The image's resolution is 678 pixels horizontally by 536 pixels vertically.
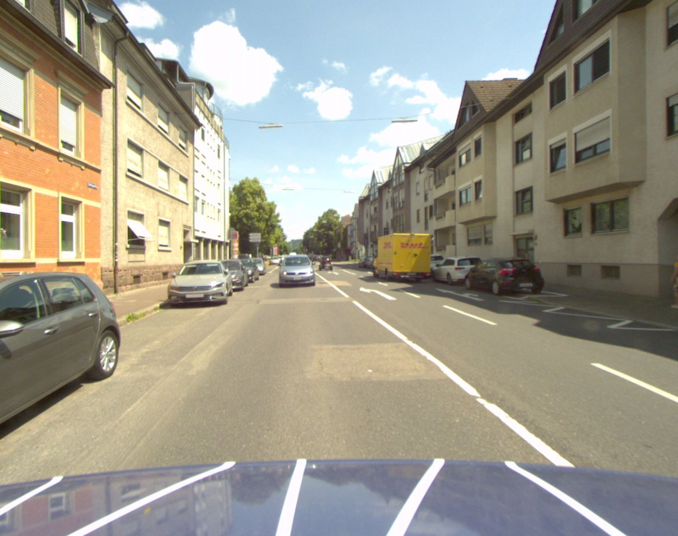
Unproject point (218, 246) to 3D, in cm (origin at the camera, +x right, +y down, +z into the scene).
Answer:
(-1036, -180, 3353)

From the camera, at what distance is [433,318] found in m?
11.8

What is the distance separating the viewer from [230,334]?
8.57 m

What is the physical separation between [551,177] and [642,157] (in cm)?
445

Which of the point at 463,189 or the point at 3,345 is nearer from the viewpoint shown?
the point at 3,345

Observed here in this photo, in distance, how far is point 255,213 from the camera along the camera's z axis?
63.1 meters

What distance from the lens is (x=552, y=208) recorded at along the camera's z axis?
18.8 metres

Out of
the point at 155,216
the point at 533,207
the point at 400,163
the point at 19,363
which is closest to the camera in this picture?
the point at 19,363

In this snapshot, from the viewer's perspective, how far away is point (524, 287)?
15930 millimetres

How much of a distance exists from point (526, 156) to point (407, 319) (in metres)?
15.2

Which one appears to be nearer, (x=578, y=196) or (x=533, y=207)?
(x=578, y=196)

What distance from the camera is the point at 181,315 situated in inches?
455

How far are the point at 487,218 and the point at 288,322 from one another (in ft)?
62.5

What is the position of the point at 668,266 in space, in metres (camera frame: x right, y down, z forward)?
(10.25, -0.07, 13.82)

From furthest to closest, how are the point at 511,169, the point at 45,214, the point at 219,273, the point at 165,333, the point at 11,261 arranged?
the point at 511,169 > the point at 219,273 > the point at 45,214 > the point at 11,261 > the point at 165,333

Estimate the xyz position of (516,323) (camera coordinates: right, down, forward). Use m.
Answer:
(4.68, 1.47, 11.44)

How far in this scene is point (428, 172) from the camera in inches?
1579

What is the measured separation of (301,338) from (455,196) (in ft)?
93.4

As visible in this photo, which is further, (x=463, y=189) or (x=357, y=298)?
(x=463, y=189)

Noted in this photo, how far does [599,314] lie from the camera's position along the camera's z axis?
13.6 metres

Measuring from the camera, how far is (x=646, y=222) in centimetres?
1421

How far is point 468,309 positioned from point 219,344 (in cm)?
928

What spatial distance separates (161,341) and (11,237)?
19.9 ft
